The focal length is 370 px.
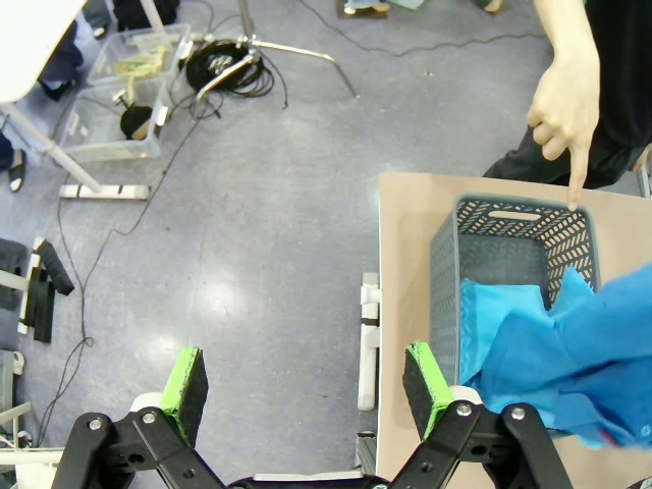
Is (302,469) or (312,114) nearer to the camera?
(302,469)

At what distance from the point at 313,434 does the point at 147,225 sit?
3.510 feet

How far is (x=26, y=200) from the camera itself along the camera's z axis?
1467 millimetres

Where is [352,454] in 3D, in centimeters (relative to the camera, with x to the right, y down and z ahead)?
(9.5, 77.2, 121.8)

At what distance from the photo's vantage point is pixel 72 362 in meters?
1.27

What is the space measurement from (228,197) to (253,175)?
5.33 inches

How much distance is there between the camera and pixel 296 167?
59.57 inches

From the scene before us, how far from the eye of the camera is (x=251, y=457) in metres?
1.20

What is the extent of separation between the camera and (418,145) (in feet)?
5.12

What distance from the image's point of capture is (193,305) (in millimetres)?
1351

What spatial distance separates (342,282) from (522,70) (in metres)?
1.58

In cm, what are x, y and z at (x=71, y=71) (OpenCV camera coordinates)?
(-140.0, -95.4, 151.9)

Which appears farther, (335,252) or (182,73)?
(182,73)

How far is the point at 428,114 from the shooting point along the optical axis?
1.61 metres

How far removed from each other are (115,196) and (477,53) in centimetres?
197.9

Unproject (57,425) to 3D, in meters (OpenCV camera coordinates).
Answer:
(-1.197, 0.796, 1.185)

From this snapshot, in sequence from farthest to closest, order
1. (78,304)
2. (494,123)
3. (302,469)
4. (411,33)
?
(411,33)
(494,123)
(78,304)
(302,469)

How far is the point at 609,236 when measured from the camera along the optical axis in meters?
0.55

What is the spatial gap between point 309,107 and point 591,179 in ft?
3.97

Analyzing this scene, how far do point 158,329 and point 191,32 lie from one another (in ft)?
5.23

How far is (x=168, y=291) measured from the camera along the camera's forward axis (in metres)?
1.36

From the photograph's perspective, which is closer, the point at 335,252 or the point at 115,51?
the point at 335,252

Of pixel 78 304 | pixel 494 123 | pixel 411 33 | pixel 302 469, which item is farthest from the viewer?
pixel 411 33
